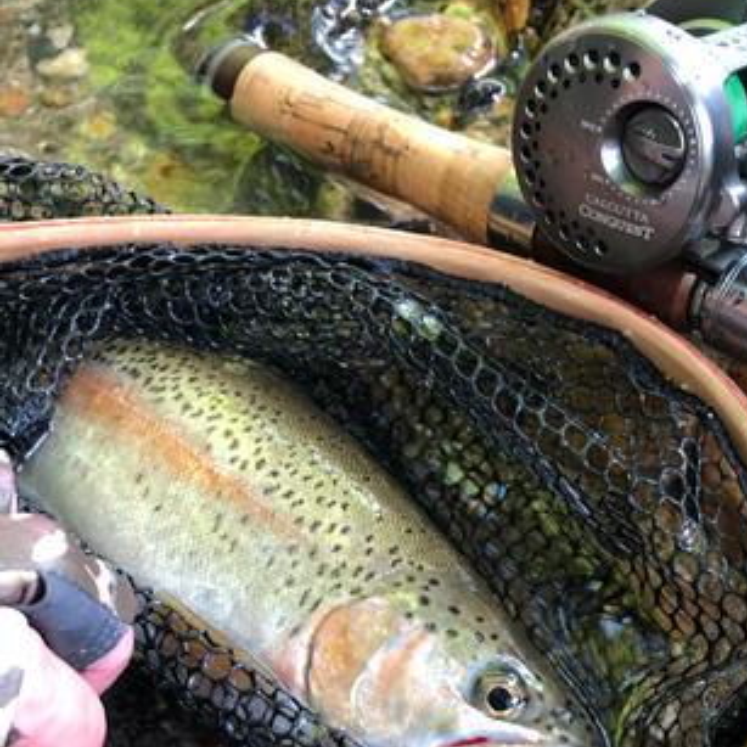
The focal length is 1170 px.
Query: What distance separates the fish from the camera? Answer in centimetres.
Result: 27.2 cm
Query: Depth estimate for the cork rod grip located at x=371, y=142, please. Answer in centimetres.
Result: 29.6 cm
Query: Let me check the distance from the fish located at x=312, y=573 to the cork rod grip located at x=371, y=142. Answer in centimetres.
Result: 11.1 cm
